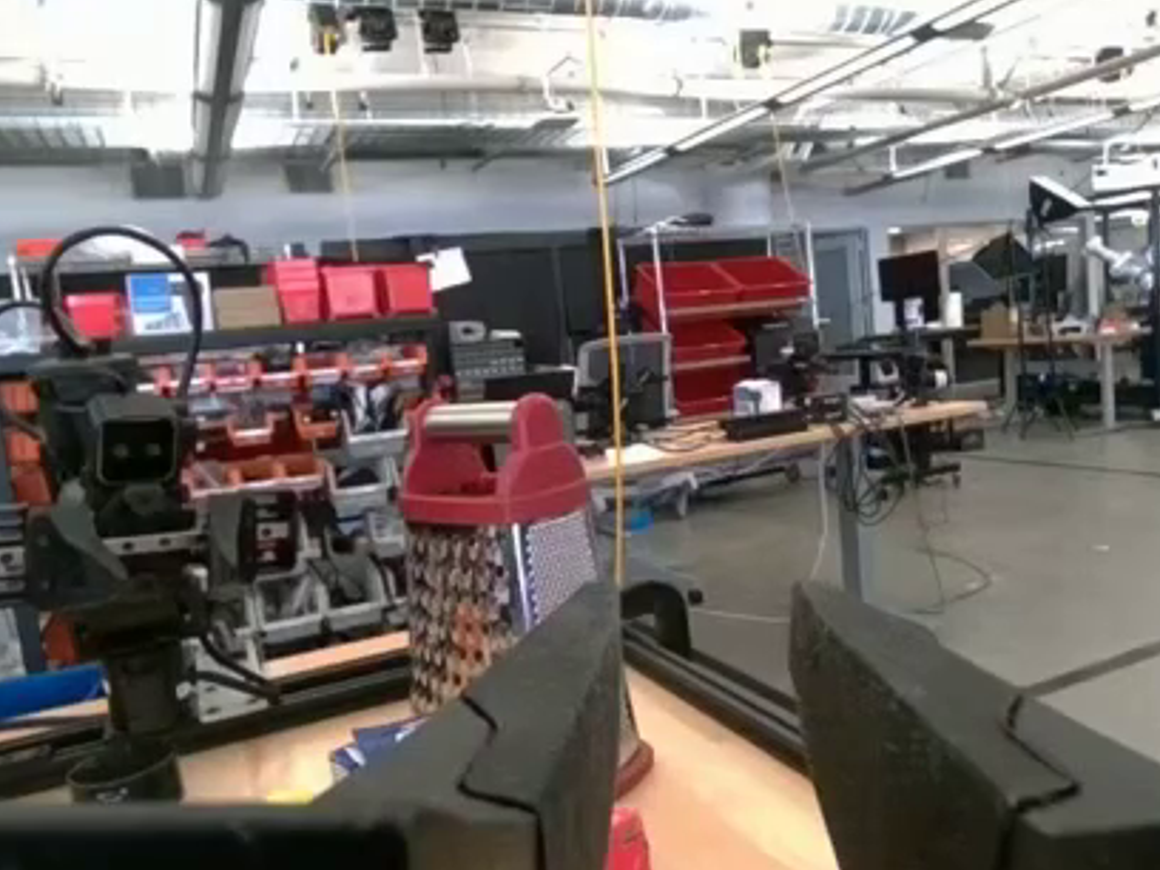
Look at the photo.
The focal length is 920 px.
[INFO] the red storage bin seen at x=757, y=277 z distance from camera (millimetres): 5004
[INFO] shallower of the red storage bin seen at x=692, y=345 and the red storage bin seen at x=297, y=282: red storage bin seen at x=297, y=282
